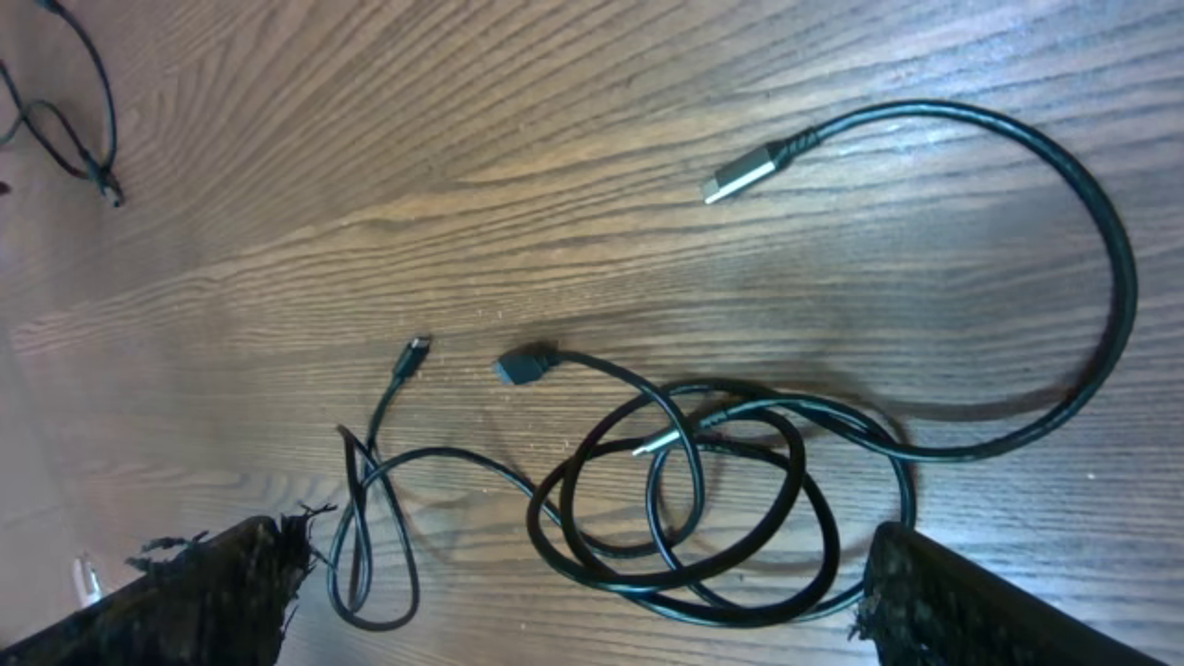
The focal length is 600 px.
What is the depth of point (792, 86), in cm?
20.2
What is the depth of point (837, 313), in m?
0.21
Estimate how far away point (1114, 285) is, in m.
0.17
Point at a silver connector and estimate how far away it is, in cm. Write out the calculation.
Location: (753, 167)
Edge pixels: (702, 193), (772, 156)
Apparent size = √((772 - 702)² + (193 - 156)²) = 79 px
Real size ≈ 2.8 cm
Depth = focal length × real size / apparent size = 600 × 2.8 / 79 = 21.3 cm
